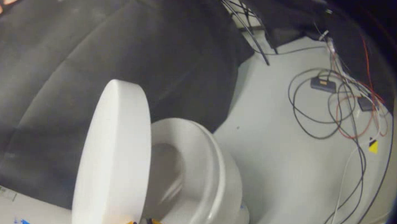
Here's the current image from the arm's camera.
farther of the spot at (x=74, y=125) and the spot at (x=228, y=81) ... spot at (x=228, y=81)
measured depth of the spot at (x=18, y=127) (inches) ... 15.9
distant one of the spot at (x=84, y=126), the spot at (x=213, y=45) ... spot at (x=213, y=45)
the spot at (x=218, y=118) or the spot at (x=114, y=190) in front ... spot at (x=114, y=190)
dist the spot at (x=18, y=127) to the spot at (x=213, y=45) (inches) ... 32.8
